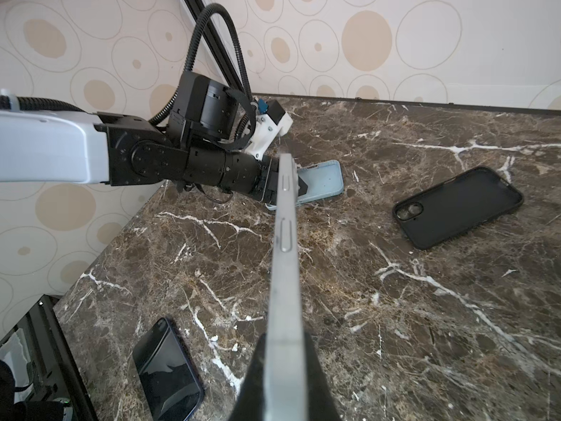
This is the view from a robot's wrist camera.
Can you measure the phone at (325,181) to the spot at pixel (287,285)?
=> about 373 mm
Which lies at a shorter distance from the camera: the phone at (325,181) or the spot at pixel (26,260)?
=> the phone at (325,181)
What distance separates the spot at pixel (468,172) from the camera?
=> about 346 mm
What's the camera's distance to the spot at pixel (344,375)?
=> about 276 mm
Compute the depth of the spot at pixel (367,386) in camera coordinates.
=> about 263 mm
